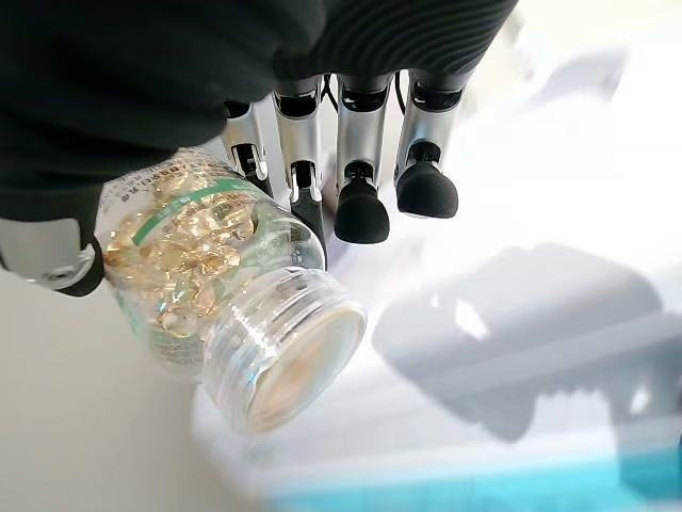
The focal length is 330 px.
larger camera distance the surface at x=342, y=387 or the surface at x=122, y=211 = surface at x=342, y=387
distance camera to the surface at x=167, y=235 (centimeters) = 8
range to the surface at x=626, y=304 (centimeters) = 16
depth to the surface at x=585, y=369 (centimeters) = 18
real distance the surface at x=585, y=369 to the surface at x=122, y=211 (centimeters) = 22
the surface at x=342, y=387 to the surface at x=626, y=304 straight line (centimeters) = 21
